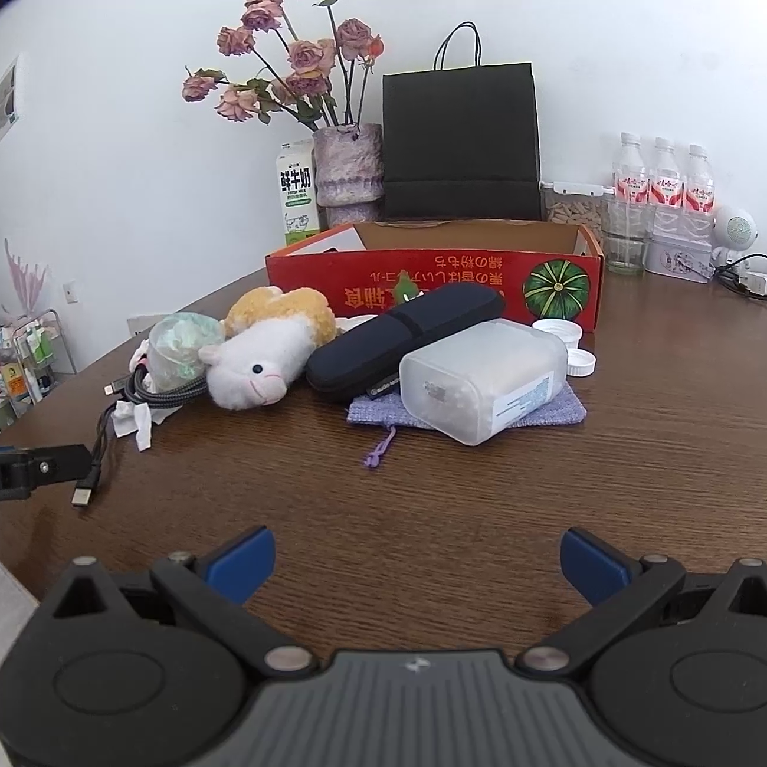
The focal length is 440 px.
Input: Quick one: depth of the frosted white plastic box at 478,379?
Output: Around 21.8 cm.
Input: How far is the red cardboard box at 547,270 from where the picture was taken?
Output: Around 34.3 cm.
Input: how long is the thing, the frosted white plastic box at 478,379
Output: Around 9.9 cm.
